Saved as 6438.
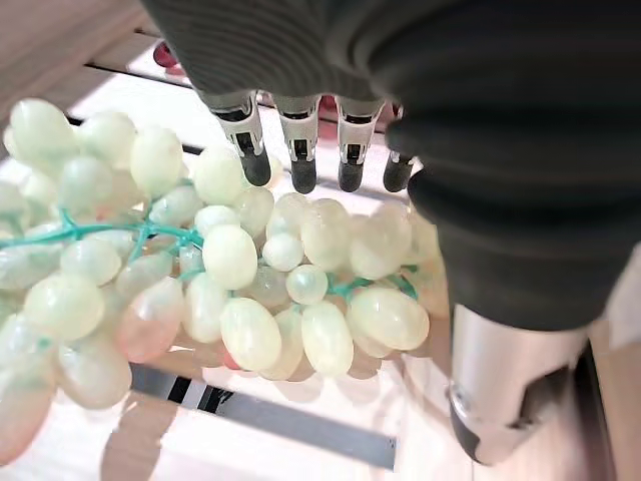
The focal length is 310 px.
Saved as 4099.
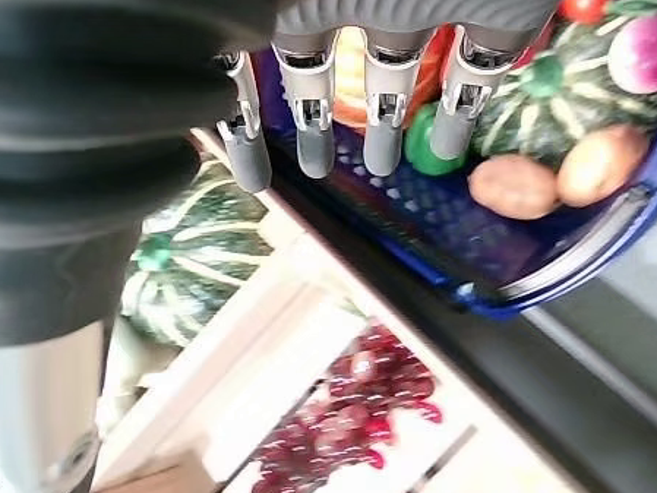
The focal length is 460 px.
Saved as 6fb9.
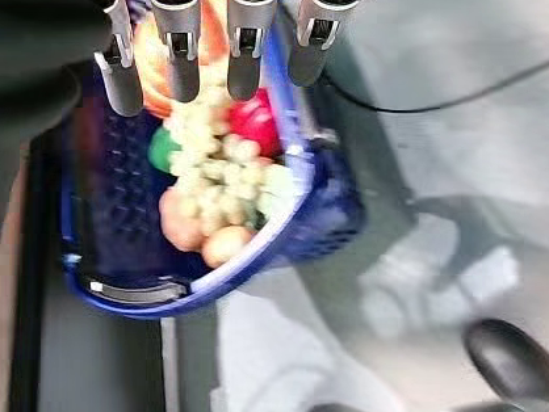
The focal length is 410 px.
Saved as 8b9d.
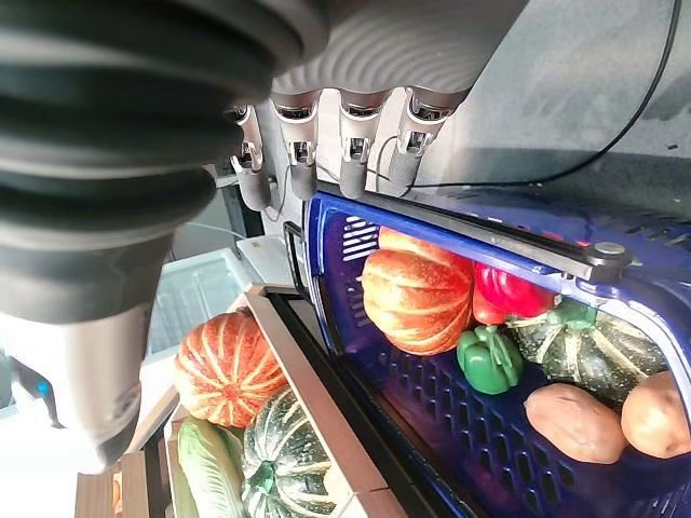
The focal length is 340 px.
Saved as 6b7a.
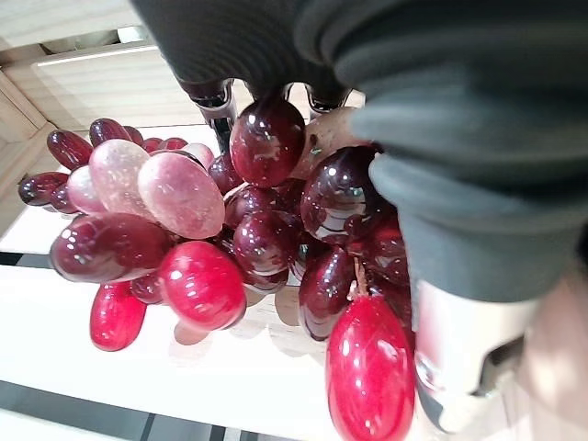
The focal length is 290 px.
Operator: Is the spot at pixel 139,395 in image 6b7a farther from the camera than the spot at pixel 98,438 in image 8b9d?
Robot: yes
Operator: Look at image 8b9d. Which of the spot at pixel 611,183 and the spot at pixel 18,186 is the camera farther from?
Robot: the spot at pixel 611,183
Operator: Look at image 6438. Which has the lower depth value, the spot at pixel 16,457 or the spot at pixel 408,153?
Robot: the spot at pixel 408,153
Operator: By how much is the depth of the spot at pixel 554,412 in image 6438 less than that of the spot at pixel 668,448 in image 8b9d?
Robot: 0.219 metres
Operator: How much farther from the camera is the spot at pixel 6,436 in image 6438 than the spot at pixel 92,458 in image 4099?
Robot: 0.033 metres
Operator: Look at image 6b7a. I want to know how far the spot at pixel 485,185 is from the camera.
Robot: 0.048 metres
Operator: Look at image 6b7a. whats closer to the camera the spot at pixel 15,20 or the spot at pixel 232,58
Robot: the spot at pixel 232,58
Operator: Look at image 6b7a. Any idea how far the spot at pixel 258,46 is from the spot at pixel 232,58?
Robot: 0.009 metres
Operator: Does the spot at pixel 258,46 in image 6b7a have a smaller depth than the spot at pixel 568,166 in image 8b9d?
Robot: yes
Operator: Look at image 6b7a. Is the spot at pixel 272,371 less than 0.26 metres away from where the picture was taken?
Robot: yes
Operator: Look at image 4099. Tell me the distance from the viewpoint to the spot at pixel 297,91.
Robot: 0.149 metres
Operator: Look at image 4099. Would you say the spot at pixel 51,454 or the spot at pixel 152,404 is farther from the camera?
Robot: the spot at pixel 152,404
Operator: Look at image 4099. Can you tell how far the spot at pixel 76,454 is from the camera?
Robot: 0.069 metres
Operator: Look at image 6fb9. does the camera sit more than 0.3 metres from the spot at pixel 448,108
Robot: yes
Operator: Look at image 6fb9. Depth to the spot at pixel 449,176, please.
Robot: 0.612 metres
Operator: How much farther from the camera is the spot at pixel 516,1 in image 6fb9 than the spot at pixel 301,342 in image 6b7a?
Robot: 0.487 metres
